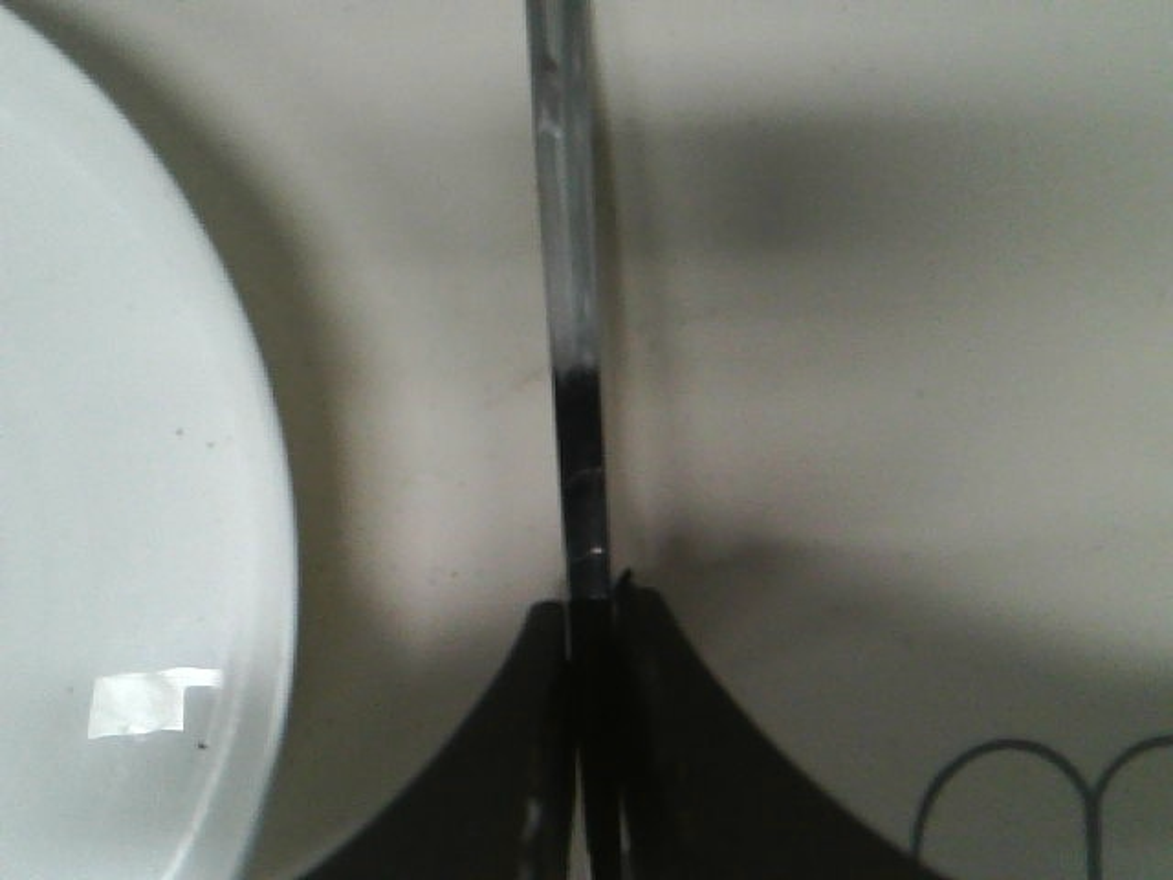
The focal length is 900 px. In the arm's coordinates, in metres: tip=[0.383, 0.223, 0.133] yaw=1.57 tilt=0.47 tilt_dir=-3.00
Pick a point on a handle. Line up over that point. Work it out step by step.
Handle: at (563, 275)
Spot straight below the gripper: (609, 652)
Offset right in the image ≈ -0.005 m
Offset up in the image ≈ 0.054 m
Image right, in the arm's axes = (cos(yaw), sin(yaw)) = (cos(1.57), sin(1.57)) = (0.001, 1.000)
Image up, in the arm's axes = (-sin(yaw), cos(yaw)) = (-1.000, 0.001)
Move = offset right × image right + offset up × image up = -0.005 × (0.001, 1.000) + 0.054 × (-1.000, 0.001) = (-0.054, -0.005) m
Target = tip + move = (0.383, 0.223) + (-0.054, -0.005) = (0.329, 0.218) m
Length of the move = √((-0.054)² + (-0.005)²) = 0.054 m
Lined up already (within 0.02 m)? 0.054 ≥ 0.02, so no
